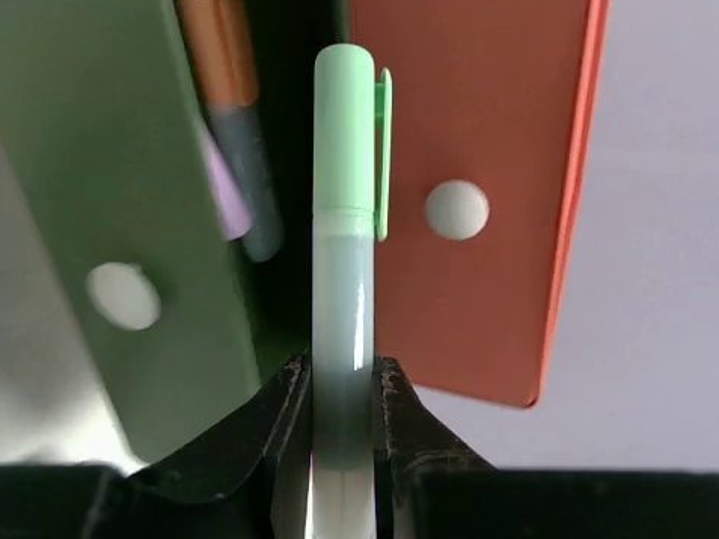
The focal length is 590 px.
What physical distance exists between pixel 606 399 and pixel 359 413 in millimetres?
507

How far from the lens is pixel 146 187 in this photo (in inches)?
5.87

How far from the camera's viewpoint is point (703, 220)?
0.515 metres

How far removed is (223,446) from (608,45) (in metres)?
0.545

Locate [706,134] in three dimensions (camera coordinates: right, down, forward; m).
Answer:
(0.297, -0.115, 0.506)

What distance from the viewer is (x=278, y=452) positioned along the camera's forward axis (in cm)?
8.4

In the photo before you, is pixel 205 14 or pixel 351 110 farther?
pixel 205 14

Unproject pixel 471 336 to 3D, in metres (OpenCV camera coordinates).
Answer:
(0.044, 0.027, 0.235)

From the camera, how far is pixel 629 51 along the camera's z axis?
0.519 metres

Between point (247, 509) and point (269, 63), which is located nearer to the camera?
point (247, 509)

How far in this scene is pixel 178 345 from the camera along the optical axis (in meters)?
0.178

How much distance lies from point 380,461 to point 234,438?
2.3 cm

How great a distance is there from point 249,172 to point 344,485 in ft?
0.519

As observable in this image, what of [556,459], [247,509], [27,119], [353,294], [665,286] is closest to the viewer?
[247,509]

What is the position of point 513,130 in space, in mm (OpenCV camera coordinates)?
(48, -43, 186)

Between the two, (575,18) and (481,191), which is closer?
(575,18)

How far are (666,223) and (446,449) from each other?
517 millimetres

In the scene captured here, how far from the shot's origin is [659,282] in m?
0.535

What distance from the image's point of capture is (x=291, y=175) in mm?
265

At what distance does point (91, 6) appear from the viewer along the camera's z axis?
127 millimetres

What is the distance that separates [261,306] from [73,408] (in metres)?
0.112

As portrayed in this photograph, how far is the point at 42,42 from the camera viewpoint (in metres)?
0.137

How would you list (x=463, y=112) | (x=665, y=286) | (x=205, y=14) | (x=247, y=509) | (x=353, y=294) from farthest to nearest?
1. (x=665, y=286)
2. (x=205, y=14)
3. (x=463, y=112)
4. (x=353, y=294)
5. (x=247, y=509)
